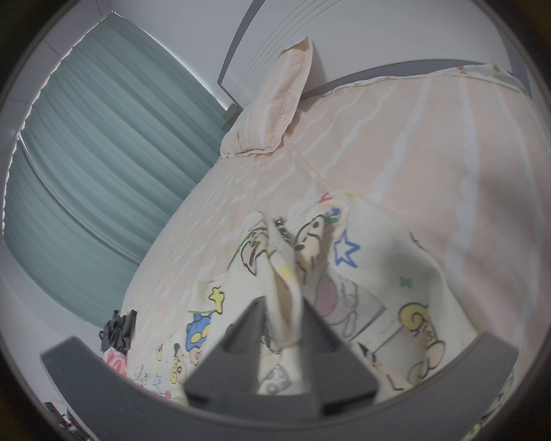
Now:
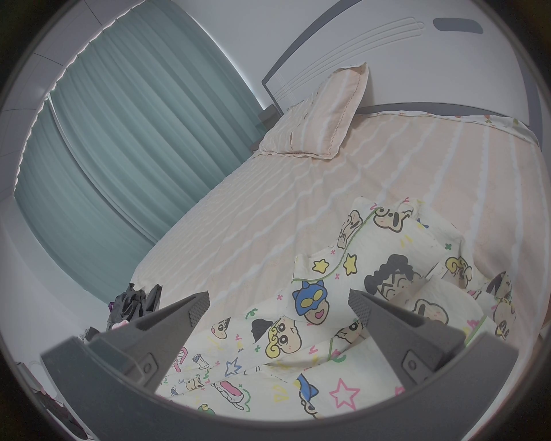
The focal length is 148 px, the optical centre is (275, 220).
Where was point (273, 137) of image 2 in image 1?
[229, 138]
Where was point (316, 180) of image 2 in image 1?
[251, 181]
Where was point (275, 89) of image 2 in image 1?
[231, 87]
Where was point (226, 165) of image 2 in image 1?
[198, 174]
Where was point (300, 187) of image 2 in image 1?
[237, 192]
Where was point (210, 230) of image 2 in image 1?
[170, 249]
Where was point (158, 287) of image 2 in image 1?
[134, 312]
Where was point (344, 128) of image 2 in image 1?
[289, 114]
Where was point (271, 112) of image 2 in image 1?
[233, 112]
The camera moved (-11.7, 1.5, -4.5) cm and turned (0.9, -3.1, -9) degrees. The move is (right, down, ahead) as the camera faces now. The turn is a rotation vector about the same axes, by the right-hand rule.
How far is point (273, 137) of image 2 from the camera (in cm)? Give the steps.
In image 1: (229, 138)
Lens distortion: too large to triangulate
Estimated depth ≈ 73.9 cm
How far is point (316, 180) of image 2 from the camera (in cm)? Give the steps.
In image 1: (251, 181)
Lens distortion: small
Corrected for the turn = (251, 181) rotated by (-0.9, 3.1, 9) degrees = (265, 181)
Shift in x = 265 - 316 = -51 px
Pixels from centre = 265 - 275 = -10 px
Depth = (focal length · move right - pixels from centre · move ahead) / shift = (148 · (-11.7) - (-10) · (-4.5)) / (-51) = (-1731.6 - 45) / (-51) = -1776.6 / (-51) = 34.8 cm
